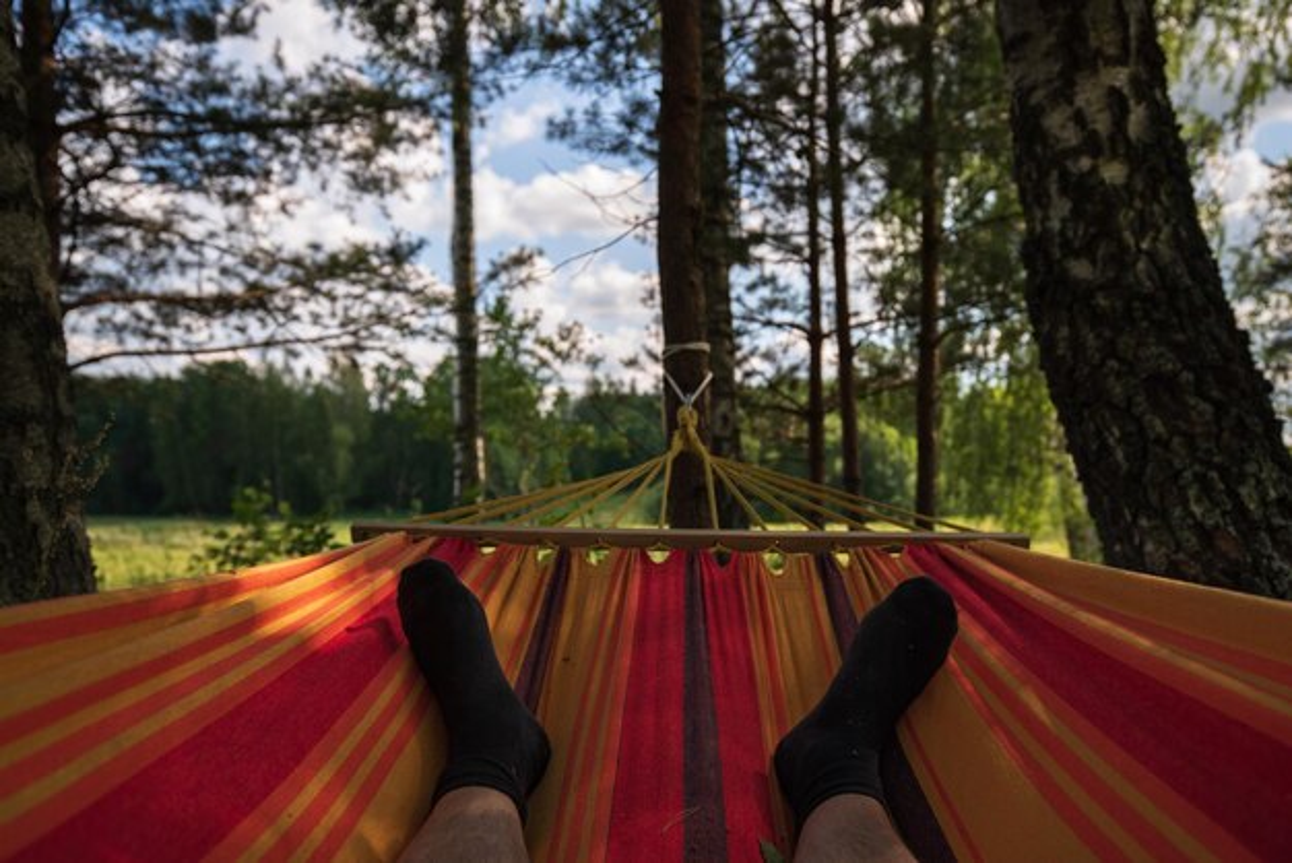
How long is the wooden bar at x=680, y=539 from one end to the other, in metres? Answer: 0.99 metres.
